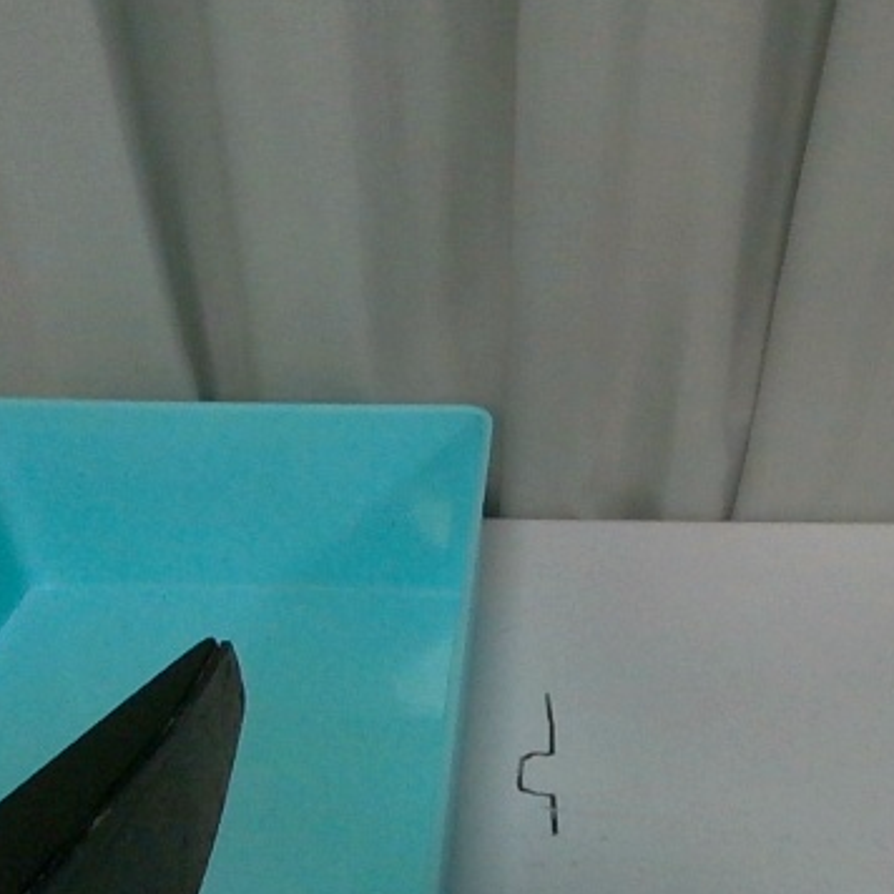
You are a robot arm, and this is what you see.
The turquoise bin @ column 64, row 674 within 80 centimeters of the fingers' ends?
yes
